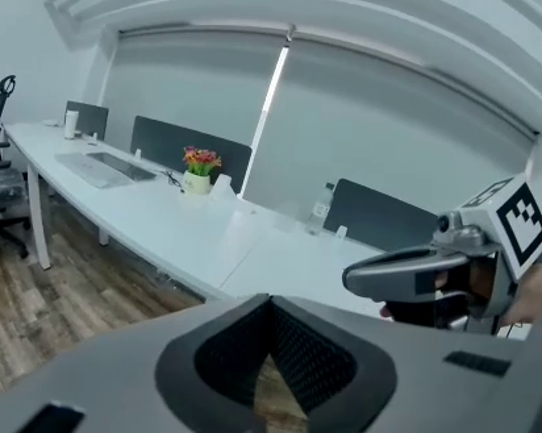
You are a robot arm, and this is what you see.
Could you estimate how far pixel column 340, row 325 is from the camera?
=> 0.071m
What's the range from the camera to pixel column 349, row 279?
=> 0.170m
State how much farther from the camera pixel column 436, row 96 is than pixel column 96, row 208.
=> 0.370m
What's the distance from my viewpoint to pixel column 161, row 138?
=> 0.952m
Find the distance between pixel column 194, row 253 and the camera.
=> 0.444m
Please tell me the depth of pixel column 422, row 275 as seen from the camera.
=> 0.133m
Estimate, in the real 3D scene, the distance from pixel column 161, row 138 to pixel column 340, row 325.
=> 1.177m
